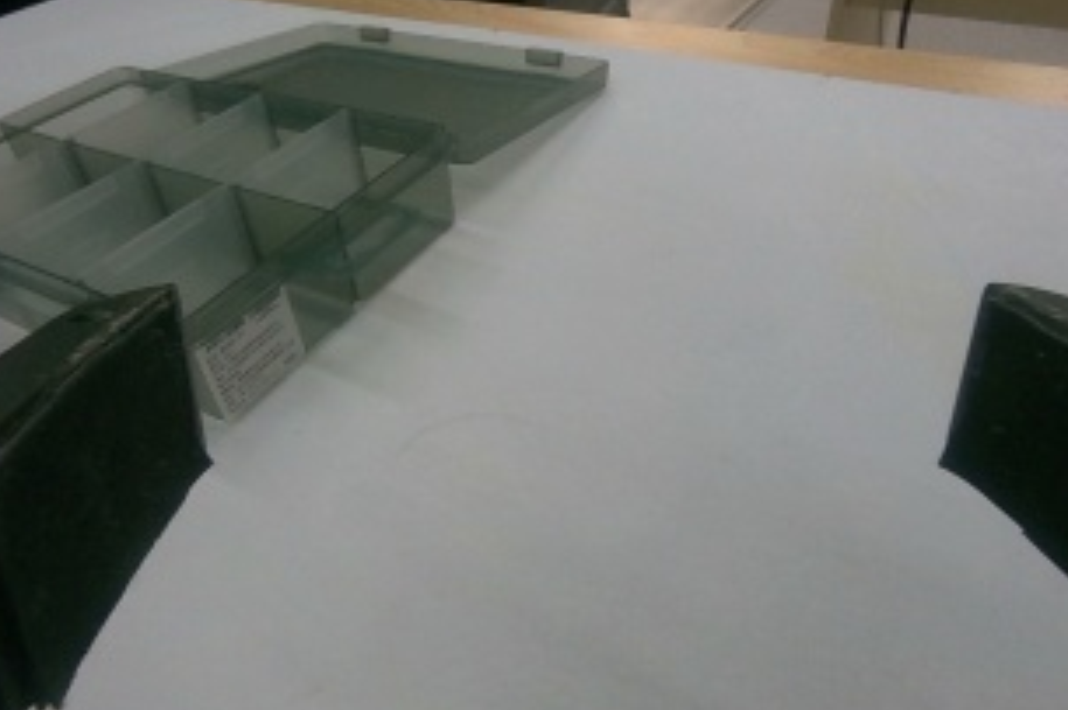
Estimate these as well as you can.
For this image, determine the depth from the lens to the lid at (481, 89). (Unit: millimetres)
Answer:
408 millimetres.
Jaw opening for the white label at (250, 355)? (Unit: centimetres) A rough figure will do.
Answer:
3 centimetres.
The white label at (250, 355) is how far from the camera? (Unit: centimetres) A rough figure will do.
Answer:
23 centimetres.
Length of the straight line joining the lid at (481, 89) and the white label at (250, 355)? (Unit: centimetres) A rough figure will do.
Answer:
23 centimetres.
